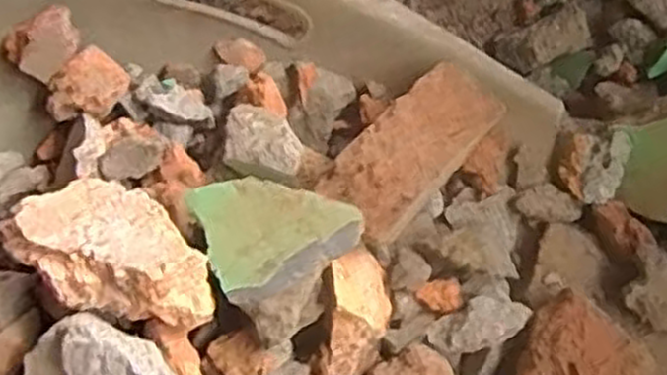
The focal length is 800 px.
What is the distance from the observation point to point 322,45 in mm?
476

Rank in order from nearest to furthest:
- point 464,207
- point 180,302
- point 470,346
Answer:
1. point 180,302
2. point 470,346
3. point 464,207

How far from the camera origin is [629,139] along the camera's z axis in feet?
1.437

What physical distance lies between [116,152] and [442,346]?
0.681ft

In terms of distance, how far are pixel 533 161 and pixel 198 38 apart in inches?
8.36

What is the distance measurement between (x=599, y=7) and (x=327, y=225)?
0.803ft

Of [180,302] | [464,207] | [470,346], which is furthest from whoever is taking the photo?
[464,207]

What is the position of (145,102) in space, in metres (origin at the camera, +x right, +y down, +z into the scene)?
(-0.110, -0.051, 0.479)

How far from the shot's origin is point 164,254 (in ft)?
1.262

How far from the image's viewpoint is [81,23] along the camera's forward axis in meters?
0.457

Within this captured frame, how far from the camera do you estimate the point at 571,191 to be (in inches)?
17.73

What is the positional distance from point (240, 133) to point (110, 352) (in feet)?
0.426

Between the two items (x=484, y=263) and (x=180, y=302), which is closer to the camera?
(x=180, y=302)

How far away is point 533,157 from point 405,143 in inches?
4.08

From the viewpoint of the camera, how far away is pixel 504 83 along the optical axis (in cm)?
46.7

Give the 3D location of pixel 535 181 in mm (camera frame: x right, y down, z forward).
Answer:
(121, -4, 467)

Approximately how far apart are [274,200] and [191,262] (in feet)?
0.160

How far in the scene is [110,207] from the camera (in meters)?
0.406

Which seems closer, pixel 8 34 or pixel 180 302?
pixel 180 302

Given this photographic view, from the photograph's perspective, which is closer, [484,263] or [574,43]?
[484,263]

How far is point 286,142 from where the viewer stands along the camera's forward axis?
1.398 ft

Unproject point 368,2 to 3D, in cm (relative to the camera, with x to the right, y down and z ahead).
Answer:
(2.1, -10.7, 45.6)

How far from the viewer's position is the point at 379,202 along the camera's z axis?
39.4 cm
